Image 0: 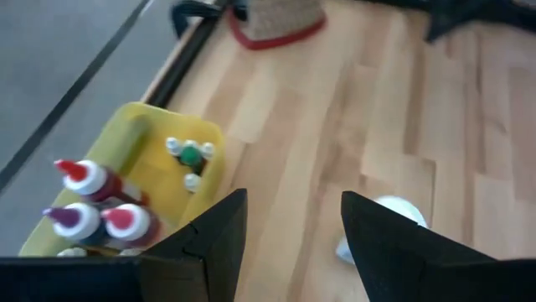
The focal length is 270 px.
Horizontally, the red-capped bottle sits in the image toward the left.
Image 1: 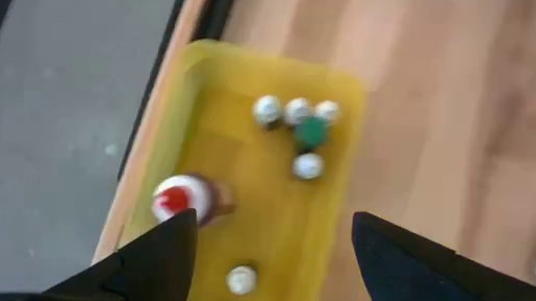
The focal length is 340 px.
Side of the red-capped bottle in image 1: left.
